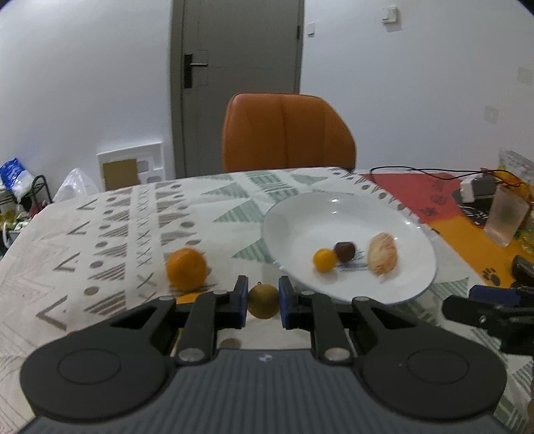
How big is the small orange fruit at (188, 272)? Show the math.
Actual size ≈ 4.0 cm
Endpoints: (177, 250), (196, 288)
Apparent size = √((196 − 177)² + (288 − 250)²) = 42 px
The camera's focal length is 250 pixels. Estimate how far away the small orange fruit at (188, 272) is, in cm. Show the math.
Distance from the camera = focal length × actual size ÷ apparent size = 250 × 4.0 ÷ 42 = 23.8 cm
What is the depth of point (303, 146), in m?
0.792
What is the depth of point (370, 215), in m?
0.322
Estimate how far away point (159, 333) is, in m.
0.072
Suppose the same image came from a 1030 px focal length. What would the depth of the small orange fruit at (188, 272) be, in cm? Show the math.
Distance from the camera = focal length × actual size ÷ apparent size = 1030 × 4.0 ÷ 42 = 98.1 cm
